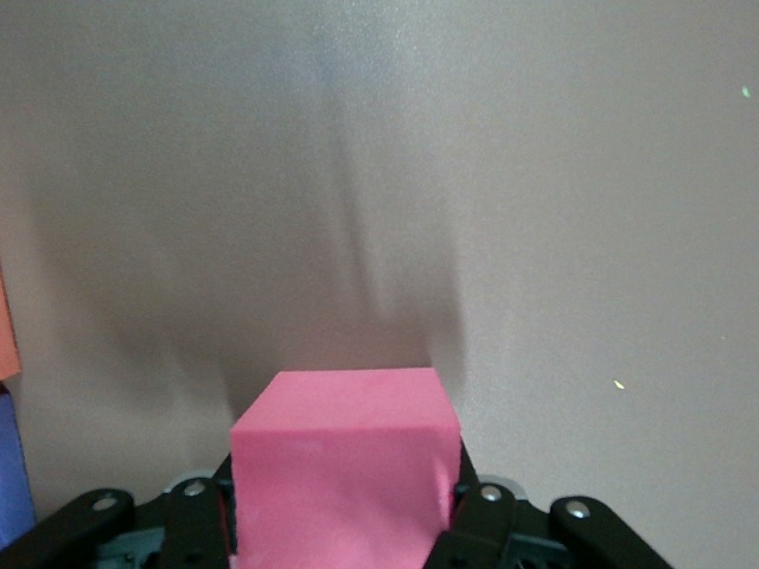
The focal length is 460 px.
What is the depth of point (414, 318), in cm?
17.3
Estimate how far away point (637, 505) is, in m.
0.188
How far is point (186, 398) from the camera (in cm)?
17.0
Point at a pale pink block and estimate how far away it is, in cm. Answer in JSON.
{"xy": [346, 456], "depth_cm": 11.4}
